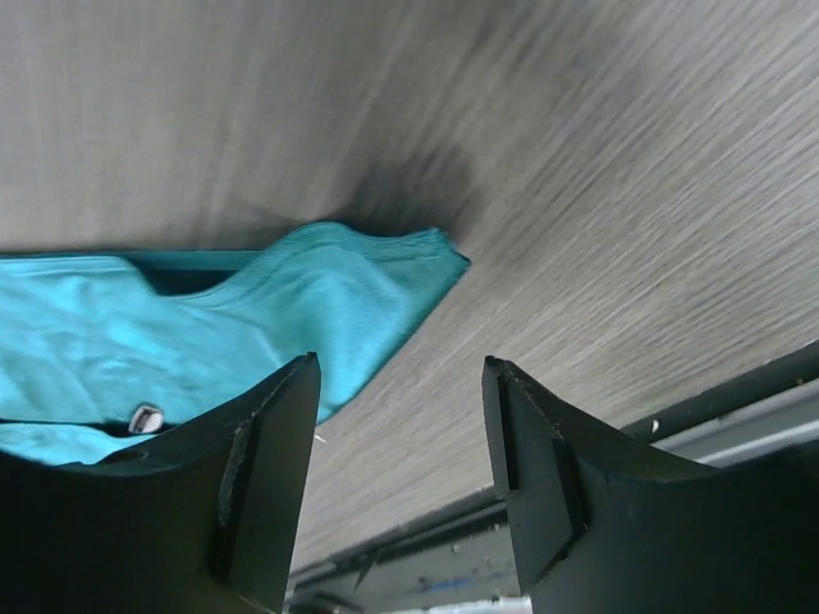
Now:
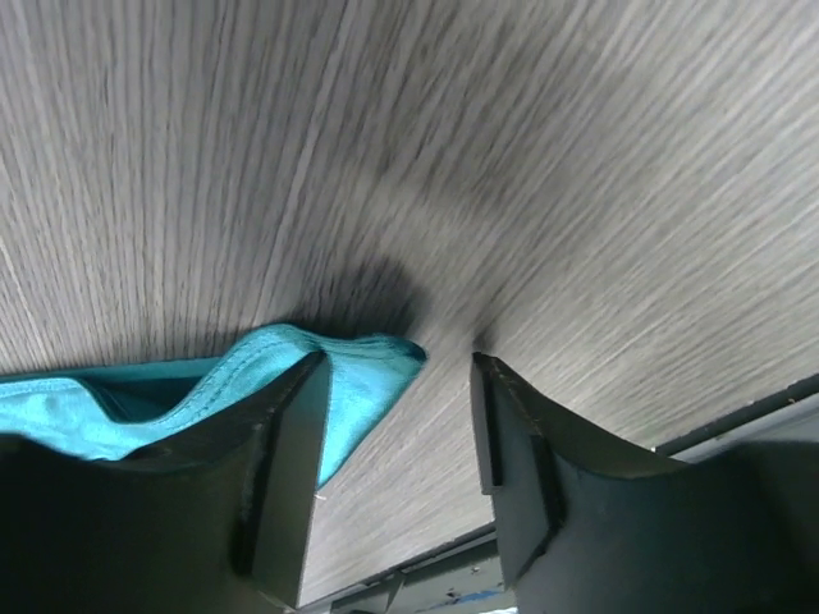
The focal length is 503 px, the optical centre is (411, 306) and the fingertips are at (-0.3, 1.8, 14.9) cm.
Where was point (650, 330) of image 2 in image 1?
[687, 264]
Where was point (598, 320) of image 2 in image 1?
[640, 245]
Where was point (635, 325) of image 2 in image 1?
[674, 255]
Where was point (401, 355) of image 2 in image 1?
[450, 255]
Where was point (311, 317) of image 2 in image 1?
[368, 210]
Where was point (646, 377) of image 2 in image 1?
[673, 320]
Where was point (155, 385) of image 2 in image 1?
[195, 275]
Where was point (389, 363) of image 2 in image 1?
[436, 264]
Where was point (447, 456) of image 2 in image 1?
[459, 398]
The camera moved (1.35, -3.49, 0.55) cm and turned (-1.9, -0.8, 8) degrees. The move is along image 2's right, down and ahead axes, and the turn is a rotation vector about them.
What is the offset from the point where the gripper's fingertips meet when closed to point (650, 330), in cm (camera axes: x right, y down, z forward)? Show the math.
Match in image 1: (687, 264)
Lens distortion: small
Corrected for the turn = (687, 264) rotated by (1.9, 0.8, -8) degrees = (688, 208)
Disparity in y = 208 − 330 = -122 px
Pixels from centre = 208 − 306 = -98 px
Depth = (focal length × move down − pixels from centre × move ahead) ÷ disparity = (503 × (-3.49) − (-98) × 0.55) ÷ (-122) = (-1755.47 − (-53.9)) ÷ (-122) = -1701.57 ÷ (-122) = 13.9 cm
Right of the camera = (x − centre x) × depth ÷ focal length = (650 − 411) × 13.9 ÷ 503 = 6.6 cm
Down from the camera = (y − centre y) × depth ÷ focal length = (330 − 306) × 13.9 ÷ 503 = 0.7 cm
Offset = (right, down, depth) − fingertips = (6.6, 0.7, 13.9) − (-0.3, 1.8, 14.9) = (6.9, -1.1, -1.0) cm
Between the fingers? no
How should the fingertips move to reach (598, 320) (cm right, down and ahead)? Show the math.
Match in image 1: (640, 245)
Lens distortion: small
Corrected for the turn = (640, 245) rotated by (1.9, 0.8, -8) degrees = (638, 195)
Disparity in y = 195 − 320 = -125 px
Pixels from centre = 195 − 306 = -111 px
Depth = (focal length × move down − pixels from centre × move ahead) ÷ disparity = (503 × (-3.49) − (-111) × 0.55) ÷ (-125) = (-1755.47 − (-61.05)) ÷ (-125) = -1694.42 ÷ (-125) = 13.6 cm
Right of the camera = (x − centre x) × depth ÷ focal length = (598 − 411) × 13.6 ÷ 503 = 5.1 cm
Down from the camera = (y − centre y) × depth ÷ focal length = (320 − 306) × 13.6 ÷ 503 = 0.4 cm
Offset = (right, down, depth) − fingertips = (5.1, 0.4, 13.6) − (-0.3, 1.8, 14.9) = (5.4, -1.4, -1.3) cm
Between the fingers? no
